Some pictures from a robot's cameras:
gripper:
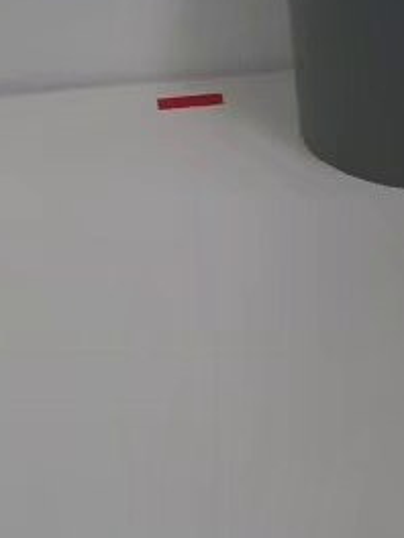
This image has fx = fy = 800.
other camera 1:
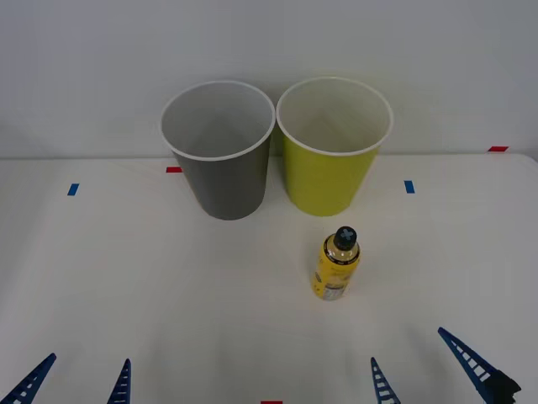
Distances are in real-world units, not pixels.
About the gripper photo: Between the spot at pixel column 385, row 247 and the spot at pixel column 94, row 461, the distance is 19.3 cm.
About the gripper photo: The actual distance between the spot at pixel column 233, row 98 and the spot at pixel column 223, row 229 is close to 18.0 cm.
